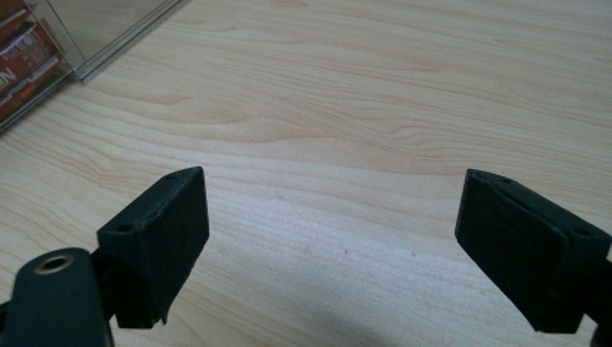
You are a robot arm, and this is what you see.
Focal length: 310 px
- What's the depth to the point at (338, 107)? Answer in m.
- ~0.220m
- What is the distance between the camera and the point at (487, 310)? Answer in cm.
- ~14.1cm
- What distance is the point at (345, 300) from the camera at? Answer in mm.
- ~143mm
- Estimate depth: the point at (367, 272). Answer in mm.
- ~151mm
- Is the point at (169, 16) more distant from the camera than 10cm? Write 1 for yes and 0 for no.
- 1
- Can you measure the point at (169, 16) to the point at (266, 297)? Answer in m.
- ~0.277m
